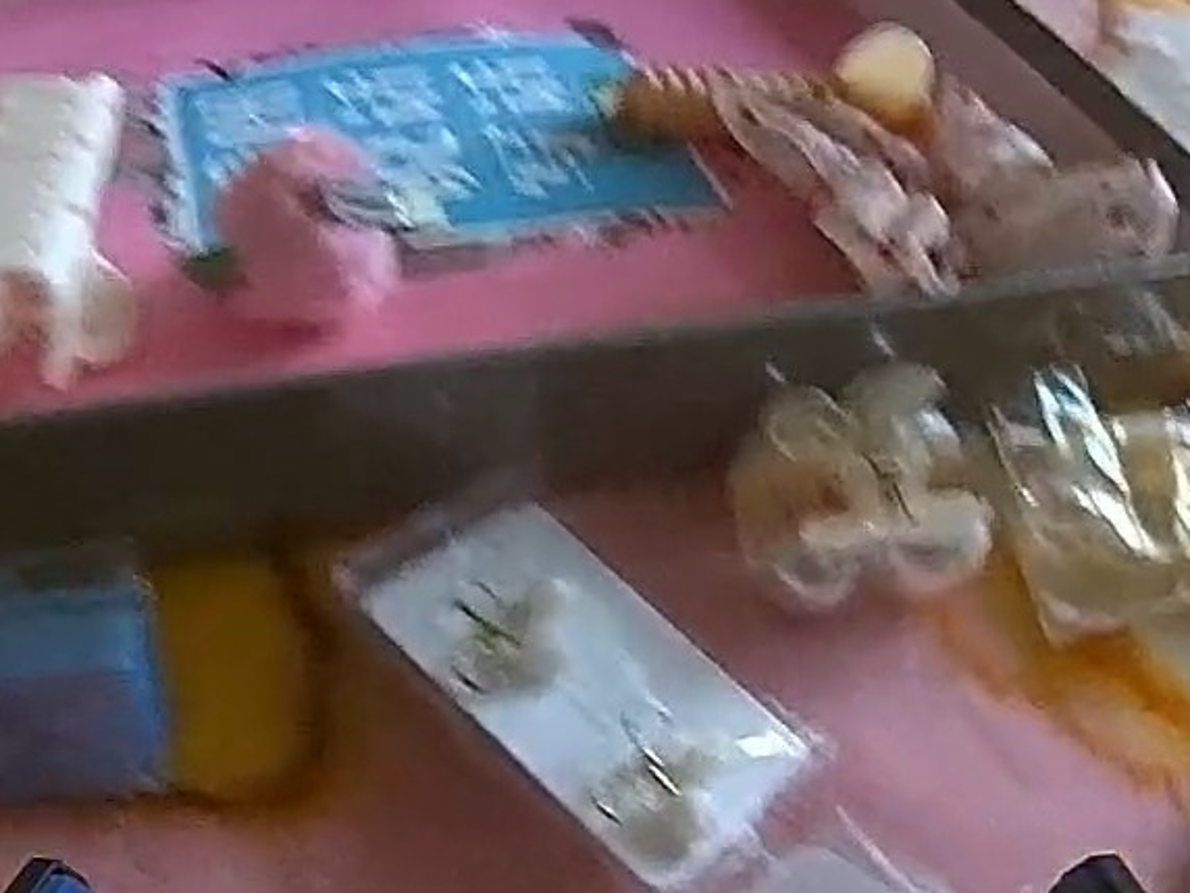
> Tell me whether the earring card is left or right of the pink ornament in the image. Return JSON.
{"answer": "right"}
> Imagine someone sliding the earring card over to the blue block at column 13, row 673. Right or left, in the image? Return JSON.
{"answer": "left"}
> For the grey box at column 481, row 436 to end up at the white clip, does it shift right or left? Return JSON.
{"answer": "left"}
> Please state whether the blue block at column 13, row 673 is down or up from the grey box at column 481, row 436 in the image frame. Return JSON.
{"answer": "down"}
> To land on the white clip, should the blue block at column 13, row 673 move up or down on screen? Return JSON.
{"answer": "up"}
